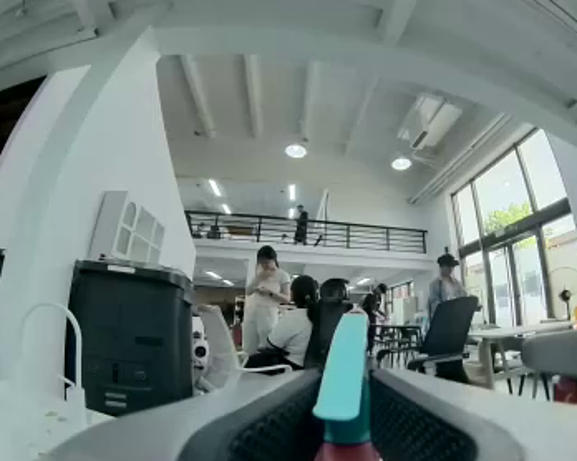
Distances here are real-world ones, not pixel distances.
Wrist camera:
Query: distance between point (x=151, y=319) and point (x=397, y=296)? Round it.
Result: About 20 feet.
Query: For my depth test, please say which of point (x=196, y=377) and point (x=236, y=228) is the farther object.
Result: Point (x=236, y=228).
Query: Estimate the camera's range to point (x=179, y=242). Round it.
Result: About 13 feet.
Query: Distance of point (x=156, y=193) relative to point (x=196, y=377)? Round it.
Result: About 9 feet.
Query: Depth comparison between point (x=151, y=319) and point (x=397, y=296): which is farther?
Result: Point (x=397, y=296).
